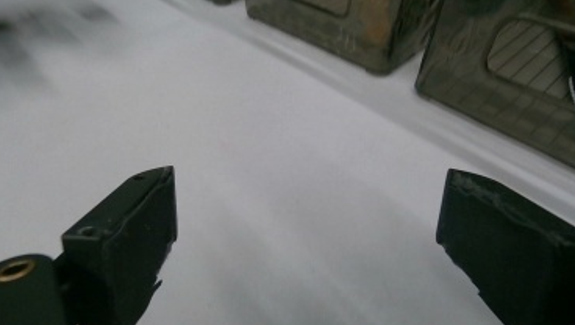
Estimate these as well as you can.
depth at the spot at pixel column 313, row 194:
6.6 in
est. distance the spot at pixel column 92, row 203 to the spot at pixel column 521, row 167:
8.6 in
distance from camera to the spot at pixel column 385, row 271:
5.5 in
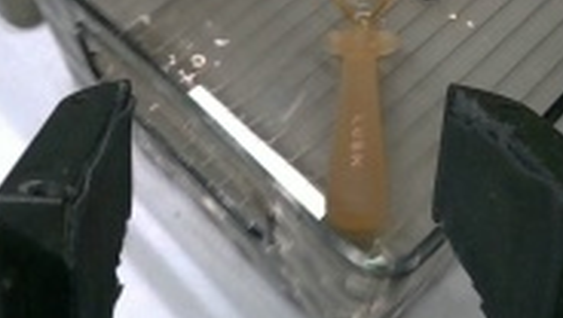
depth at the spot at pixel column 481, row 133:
3.6 in
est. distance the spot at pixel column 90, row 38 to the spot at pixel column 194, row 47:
2.9 in
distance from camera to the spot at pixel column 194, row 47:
10.2 in
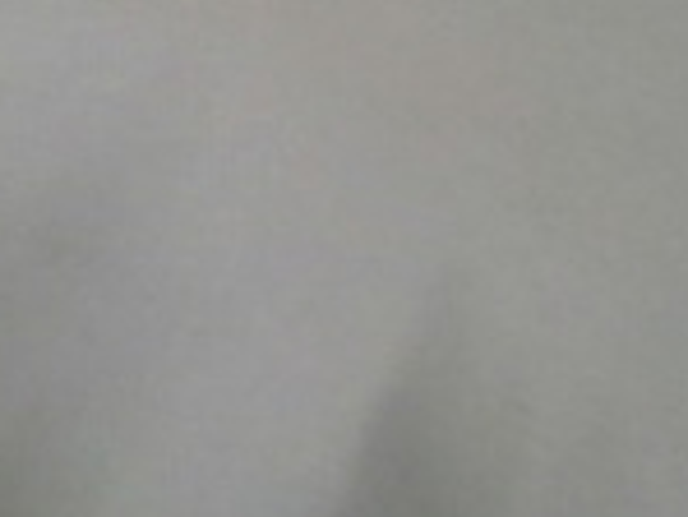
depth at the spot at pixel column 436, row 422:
5.9 in
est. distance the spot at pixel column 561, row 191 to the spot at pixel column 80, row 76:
3.4 in
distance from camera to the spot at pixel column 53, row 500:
5.0 in
